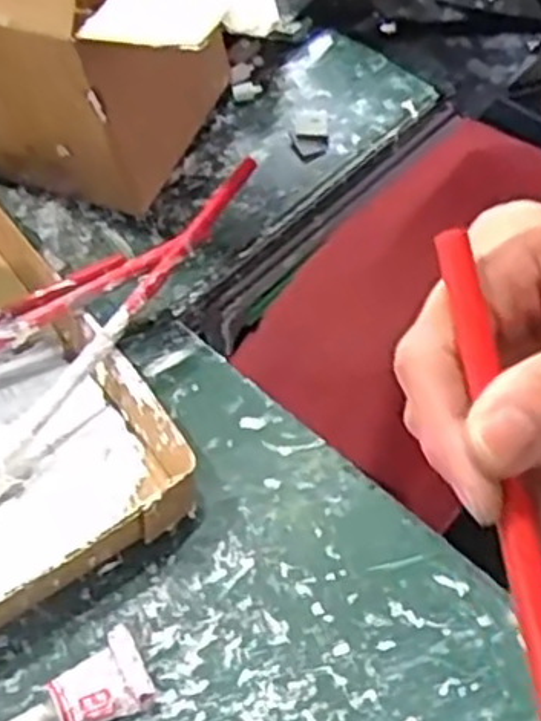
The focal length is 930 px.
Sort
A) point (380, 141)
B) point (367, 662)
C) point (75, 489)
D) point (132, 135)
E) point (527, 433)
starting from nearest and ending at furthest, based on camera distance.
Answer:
point (527, 433), point (367, 662), point (75, 489), point (132, 135), point (380, 141)

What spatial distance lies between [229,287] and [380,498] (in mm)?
178

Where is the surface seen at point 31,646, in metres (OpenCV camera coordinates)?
(-0.121, 0.145, 0.457)

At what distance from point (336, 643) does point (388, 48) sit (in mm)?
432

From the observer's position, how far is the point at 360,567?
48.0cm

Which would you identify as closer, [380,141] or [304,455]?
[304,455]

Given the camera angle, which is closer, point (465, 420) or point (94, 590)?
point (465, 420)

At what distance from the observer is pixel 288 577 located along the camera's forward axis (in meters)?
0.48

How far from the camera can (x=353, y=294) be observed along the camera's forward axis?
1.18m

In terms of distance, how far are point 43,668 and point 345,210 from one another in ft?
1.20

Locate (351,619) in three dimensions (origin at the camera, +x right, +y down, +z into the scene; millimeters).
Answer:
(40, 130, 464)

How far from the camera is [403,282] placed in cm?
120.9

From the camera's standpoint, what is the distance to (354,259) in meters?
1.16

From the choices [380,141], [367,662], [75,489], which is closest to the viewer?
[367,662]

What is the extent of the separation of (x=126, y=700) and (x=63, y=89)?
32.7 cm

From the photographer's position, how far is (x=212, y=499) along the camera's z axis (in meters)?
0.50

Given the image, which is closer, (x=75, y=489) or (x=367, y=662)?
(x=367, y=662)

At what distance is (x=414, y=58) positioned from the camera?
0.68 m

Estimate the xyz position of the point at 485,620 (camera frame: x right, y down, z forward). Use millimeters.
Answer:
(106, 129, 463)

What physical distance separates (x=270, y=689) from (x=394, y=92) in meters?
0.42

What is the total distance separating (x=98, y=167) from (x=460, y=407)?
38.0 cm

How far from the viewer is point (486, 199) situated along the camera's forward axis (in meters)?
1.23

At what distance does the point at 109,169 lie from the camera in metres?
0.57
